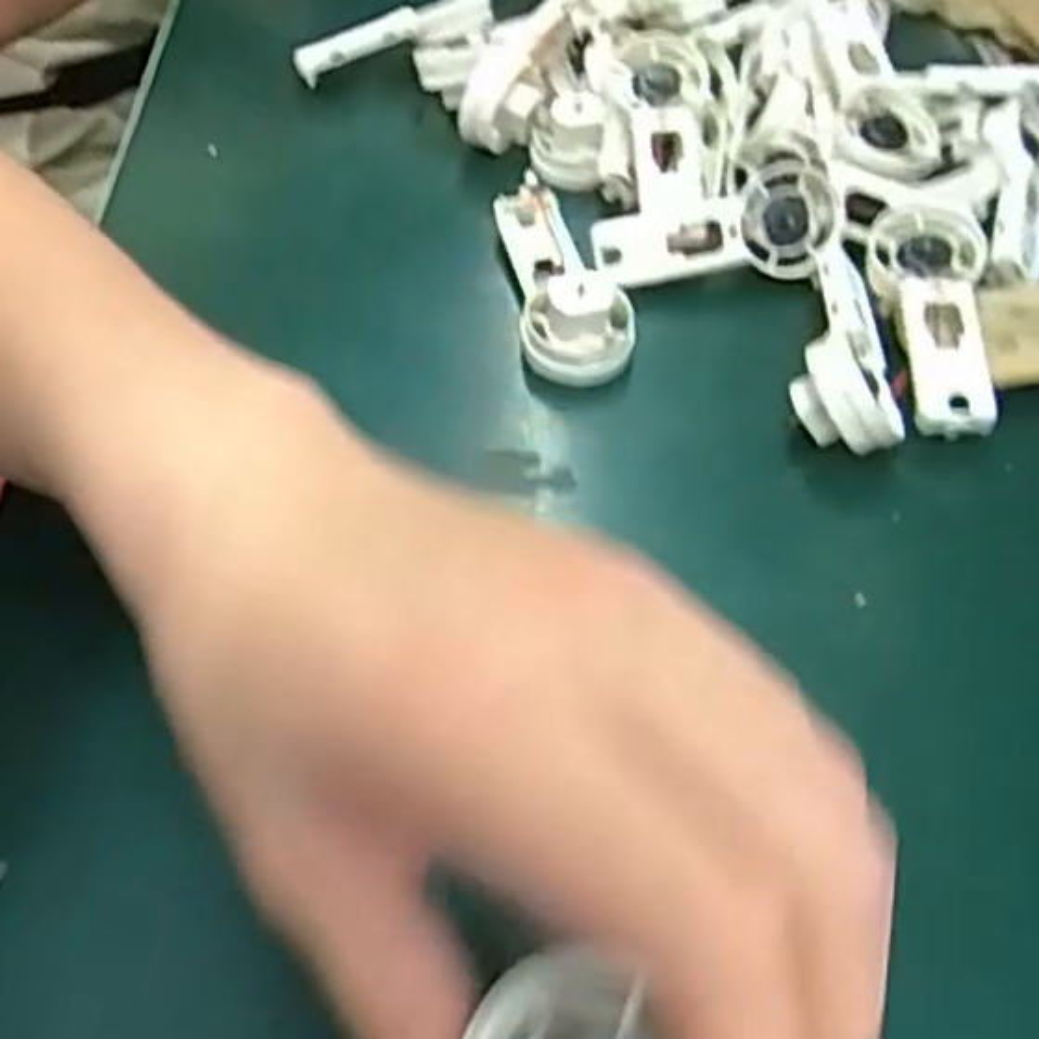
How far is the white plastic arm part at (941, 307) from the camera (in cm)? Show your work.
Edge pixels: (922, 206), (938, 437)
Actual span ≈ 7.7 cm
Apparent span = sqrt((938 - 922)^2 + (437 - 206)^2) = 232 px
Focal length ≈ 1100 px
Distance from the camera = focal length * actual span / apparent span = 1100 * 7.7 / 232 = 36.5 cm
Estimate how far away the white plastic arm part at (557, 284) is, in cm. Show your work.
Edge pixels: (533, 172), (576, 388)
Actual span ≈ 8.1 cm
Apparent span = sqrt((576 - 533)^2 + (388 - 172)^2) = 220 px
Distance from the camera = focal length * actual span / apparent span = 1100 * 8.1 / 220 = 40.5 cm
